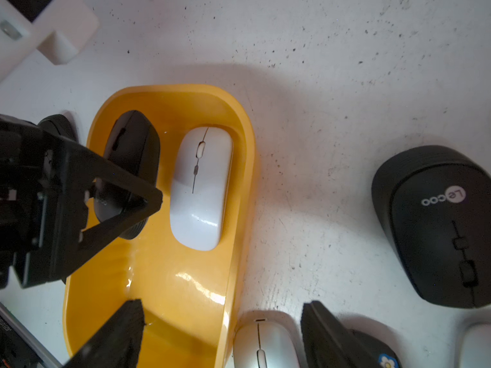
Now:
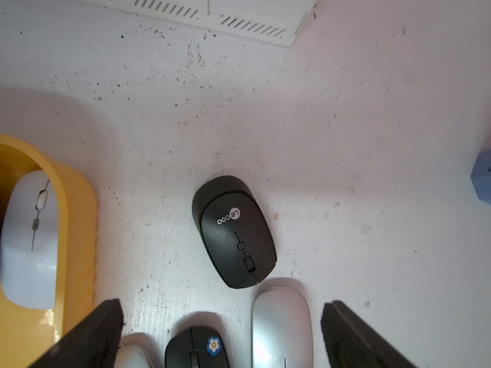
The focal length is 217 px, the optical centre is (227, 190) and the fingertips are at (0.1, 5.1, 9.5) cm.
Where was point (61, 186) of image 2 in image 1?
[251, 132]
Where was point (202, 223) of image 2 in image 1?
[394, 200]
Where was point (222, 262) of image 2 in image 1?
[419, 260]
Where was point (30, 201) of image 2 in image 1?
[193, 149]
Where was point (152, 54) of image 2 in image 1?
[336, 8]
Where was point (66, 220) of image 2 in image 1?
[251, 171]
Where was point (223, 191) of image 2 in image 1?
[437, 162]
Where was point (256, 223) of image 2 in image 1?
out of view
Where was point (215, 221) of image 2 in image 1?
[418, 201]
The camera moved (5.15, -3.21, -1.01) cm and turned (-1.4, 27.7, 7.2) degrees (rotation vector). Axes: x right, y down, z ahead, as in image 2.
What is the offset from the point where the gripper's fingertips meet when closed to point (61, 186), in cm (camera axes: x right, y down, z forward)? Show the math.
Match in image 1: (251, 132)
Lens distortion: small
Without the rotation = (251, 132) rotated by (1.4, -27.7, -7.2) degrees = (133, 126)
Disparity in x = 133 - 61 = 72 px
Pixels from centre = 133 - 227 = -94 px
Depth = (focal length * move right - pixels from centre * move ahead) / disparity = (217 * 5.15 - (-94) * (-1.01)) / 72 = (1117.55 - 94.94) / 72 = 1022.61 / 72 = 14.2 cm
Right of the camera = (x - centre x) * depth / focal length = (61 - 227) * 14.2 / 217 = -10.9 cm
Down from the camera = (y - centre y) * depth / focal length = (186 - 190) * 14.2 / 217 = -0.3 cm
Offset = (right, down, depth) - fingertips = (-10.9, -0.3, 14.2) - (0.1, 5.1, 9.5) = (-11.0, -5.4, 4.7) cm
Would closing now pinch that exact spot? no
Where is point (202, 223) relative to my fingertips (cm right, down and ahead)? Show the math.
Match in image 1: (394, 200)
Lens distortion: small
Without the rotation = (394, 200) rotated by (1.4, -27.7, -7.2) degrees = (265, 182)
Disparity in x = 265 - 202 = 63 px
Pixels from centre = 265 - 227 = 38 px
Depth = (focal length * move right - pixels from centre * move ahead) / disparity = (217 * 5.15 - 38 * (-1.01)) / 63 = (1117.55 - (-38.38)) / 63 = 1155.93 / 63 = 18.3 cm
Right of the camera ≈ -2.1 cm
Down from the camera ≈ 2.6 cm
Offset = (right, down, depth) - fingertips = (-2.1, 2.6, 18.3) - (0.1, 5.1, 9.5) = (-2.2, -2.5, 8.8) cm
Would closing now pinch that exact spot? no
